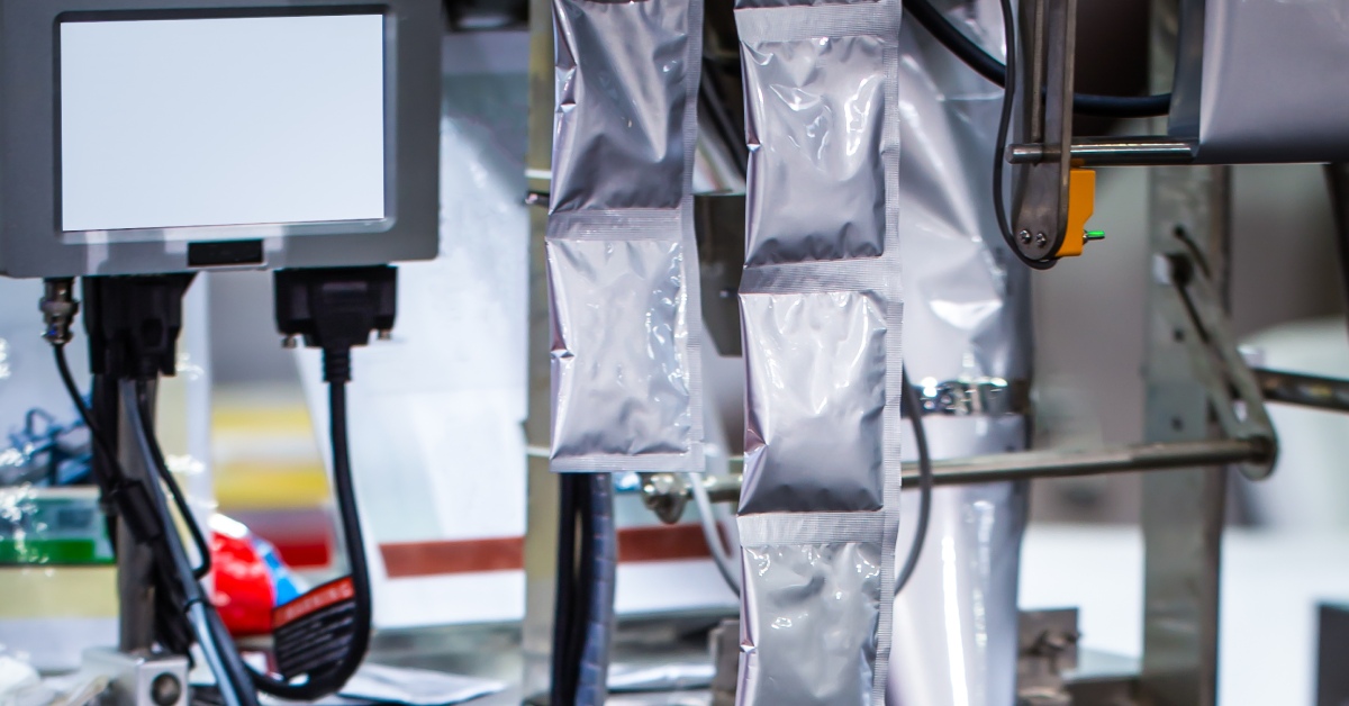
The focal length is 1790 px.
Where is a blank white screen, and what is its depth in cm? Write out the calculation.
Position in the image: (220, 120)
Edges: (61, 128), (382, 112)
Span in the image = √((382 - 61)² + (128 - 112)²) = 321 px
Actual span ≈ 13.4 cm
Depth = focal length × actual span / span in the image = 1790 × 13.4 / 321 = 74.7 cm
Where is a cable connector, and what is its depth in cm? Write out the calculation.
Position in the image: (336, 309)
Edges: (277, 315), (397, 304)
Span in the image = √((397 - 277)² + (315 - 304)²) = 121 px
Actual span ≈ 5.3 cm
Depth = focal length × actual span / span in the image = 1790 × 5.3 / 121 = 78.4 cm
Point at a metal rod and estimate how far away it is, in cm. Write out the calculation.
Position in the image: (1053, 463)
Edges: (686, 491), (1264, 447)
Span in the image = √((1264 - 686)² + (491 - 447)²) = 580 px
Actual span ≈ 28.1 cm
Depth = focal length × actual span / span in the image = 1790 × 28.1 / 580 = 86.7 cm
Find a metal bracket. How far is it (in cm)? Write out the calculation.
Position in the image: (1215, 355)
Edges: (1178, 231), (1267, 474)
Span in the image = √((1267 - 1178)² + (474 - 231)²) = 259 px
Actual span ≈ 14.0 cm
Depth = focal length × actual span / span in the image = 1790 × 14.0 / 259 = 96.8 cm
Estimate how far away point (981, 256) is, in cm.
83.9
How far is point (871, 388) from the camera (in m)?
0.70
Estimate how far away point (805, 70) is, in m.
0.70
